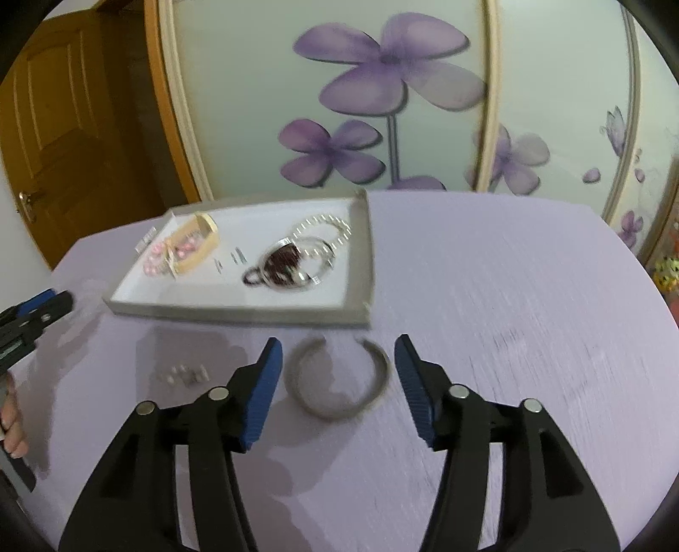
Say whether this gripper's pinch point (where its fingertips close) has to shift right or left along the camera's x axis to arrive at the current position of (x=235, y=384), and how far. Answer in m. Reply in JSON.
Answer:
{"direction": "left", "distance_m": 0.038}

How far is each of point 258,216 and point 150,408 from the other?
0.298m

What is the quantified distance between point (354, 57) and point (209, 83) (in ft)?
1.202

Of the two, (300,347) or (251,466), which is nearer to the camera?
(251,466)

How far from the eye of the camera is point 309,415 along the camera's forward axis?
15.1 centimetres

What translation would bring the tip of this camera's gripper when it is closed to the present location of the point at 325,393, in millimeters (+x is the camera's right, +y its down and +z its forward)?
(-10, 41, 32)

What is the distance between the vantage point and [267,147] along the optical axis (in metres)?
0.616

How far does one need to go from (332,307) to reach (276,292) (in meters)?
0.073

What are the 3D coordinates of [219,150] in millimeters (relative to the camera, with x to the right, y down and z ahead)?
(-330, -346, 611)

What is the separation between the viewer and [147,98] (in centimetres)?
125.9

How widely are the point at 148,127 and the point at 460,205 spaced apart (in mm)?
2184

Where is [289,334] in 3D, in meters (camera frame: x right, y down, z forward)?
(-0.039, 0.045, 0.197)

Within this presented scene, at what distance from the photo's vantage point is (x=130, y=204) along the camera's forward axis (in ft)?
4.141

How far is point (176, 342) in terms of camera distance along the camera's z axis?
19.5 cm

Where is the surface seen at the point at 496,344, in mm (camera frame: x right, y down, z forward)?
(122, 53, 172)

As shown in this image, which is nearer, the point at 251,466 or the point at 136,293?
the point at 251,466

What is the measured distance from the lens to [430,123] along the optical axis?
0.558 meters

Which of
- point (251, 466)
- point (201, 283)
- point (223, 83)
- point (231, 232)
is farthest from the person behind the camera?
point (223, 83)

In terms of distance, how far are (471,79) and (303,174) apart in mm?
531

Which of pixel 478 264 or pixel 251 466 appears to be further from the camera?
pixel 478 264

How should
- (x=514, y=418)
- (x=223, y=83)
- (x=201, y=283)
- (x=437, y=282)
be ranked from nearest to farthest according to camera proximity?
(x=514, y=418) < (x=437, y=282) < (x=201, y=283) < (x=223, y=83)

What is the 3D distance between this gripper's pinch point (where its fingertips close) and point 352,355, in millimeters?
57

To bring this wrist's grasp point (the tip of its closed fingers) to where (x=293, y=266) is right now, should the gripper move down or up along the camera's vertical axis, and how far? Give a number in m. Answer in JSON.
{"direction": "up", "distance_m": 0.046}

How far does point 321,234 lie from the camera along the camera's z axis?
0.289 m

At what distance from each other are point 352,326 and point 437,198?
0.240m

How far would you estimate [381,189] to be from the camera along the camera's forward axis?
702 millimetres

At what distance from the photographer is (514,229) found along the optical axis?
27.6cm
